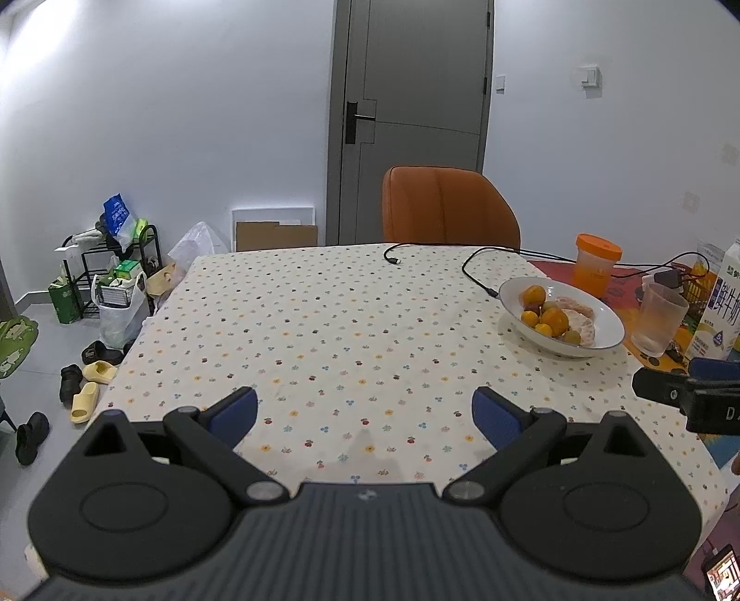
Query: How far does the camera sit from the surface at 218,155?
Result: around 5.1 feet
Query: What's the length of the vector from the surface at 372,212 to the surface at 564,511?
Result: around 6.2 feet
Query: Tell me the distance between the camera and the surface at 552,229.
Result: around 4.3 feet
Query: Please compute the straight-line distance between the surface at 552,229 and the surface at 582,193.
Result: around 0.8 feet
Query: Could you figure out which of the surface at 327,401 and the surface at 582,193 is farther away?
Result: the surface at 582,193
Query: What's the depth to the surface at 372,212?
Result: around 6.1 feet
